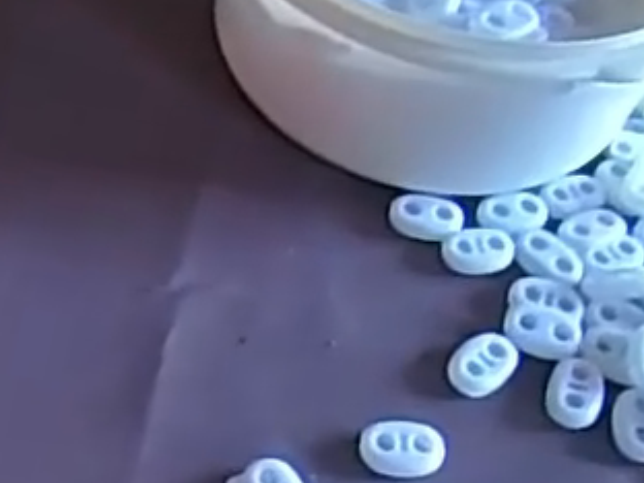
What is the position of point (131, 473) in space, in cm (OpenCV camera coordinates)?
(-5.0, 6.1, 34.0)

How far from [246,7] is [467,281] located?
4.20 inches

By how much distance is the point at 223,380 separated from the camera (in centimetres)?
36.3

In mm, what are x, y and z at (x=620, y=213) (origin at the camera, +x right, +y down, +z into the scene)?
(93, -9, 419)

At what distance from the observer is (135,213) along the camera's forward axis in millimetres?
393

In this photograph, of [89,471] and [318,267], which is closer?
[89,471]

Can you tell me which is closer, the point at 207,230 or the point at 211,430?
the point at 211,430

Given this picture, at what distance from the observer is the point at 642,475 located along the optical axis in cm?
36.6

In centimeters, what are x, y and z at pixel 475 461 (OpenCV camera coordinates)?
(4.2, 6.0, 36.1)

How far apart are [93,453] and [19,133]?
120mm

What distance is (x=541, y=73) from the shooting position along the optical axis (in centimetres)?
36.0

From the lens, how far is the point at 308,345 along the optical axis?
0.38m

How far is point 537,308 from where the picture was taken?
0.39 meters

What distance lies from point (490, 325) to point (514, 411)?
2.7 cm

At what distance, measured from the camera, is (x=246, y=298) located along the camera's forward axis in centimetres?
38.1

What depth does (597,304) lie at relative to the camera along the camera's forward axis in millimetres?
396

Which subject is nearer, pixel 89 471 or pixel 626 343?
pixel 89 471

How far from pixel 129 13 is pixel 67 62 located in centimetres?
3.1

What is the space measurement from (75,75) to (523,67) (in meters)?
0.15

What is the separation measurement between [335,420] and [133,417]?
0.183ft

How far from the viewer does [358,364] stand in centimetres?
37.4
